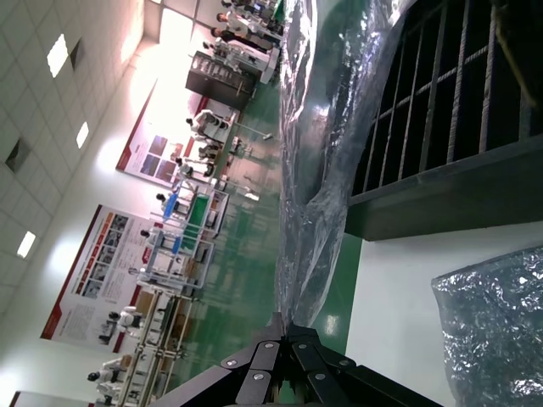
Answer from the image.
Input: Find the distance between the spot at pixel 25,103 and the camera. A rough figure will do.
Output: 445cm, roughly.
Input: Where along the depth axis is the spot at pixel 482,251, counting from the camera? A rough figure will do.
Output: About 43cm.
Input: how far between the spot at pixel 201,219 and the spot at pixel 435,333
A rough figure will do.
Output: That's roughly 610cm.
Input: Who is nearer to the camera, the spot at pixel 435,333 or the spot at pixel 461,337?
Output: The spot at pixel 461,337, by the look of it.
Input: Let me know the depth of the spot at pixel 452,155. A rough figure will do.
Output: It's 36cm away.
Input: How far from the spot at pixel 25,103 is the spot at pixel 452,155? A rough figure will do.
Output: About 554cm, straight-line.
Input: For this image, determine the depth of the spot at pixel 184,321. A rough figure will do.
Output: The depth is 603cm.
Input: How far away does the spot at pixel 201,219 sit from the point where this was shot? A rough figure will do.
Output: I'd estimate 636cm.
